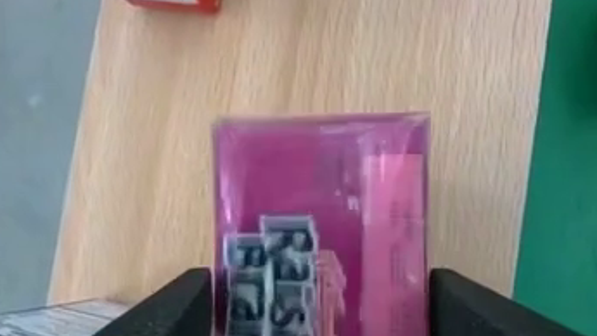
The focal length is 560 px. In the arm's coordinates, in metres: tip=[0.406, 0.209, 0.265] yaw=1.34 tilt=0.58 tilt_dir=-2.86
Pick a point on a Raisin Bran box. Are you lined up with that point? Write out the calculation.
Raisin Bran box: at (320, 299)
Spot straight below the gripper: (321, 292)
Gap right in the picture ≈ 0.001 m
Gap up in the picture ≈ -0.001 m
Picture right, in the arm's axes = (cos(yaw), sin(yaw)) = (cos(1.34), sin(1.34)) = (0.229, 0.973)
Picture up, in the arm's axes = (-sin(yaw), cos(yaw)) = (-0.973, 0.229)
Move = gap right * picture right + gap up * picture up = 0.001 * (0.229, 0.973) + (-0.001) * (-0.973, 0.229) = (0.001, 0.001) m
New position = tip + move = (0.406, 0.209) + (0.001, 0.001) = (0.407, 0.210) m
Distance to move = sqrt(0.001^2 + 0.001^2) = 0.001 m
Lined up (within 0.02 m)? 0.001 < 0.02, so yes
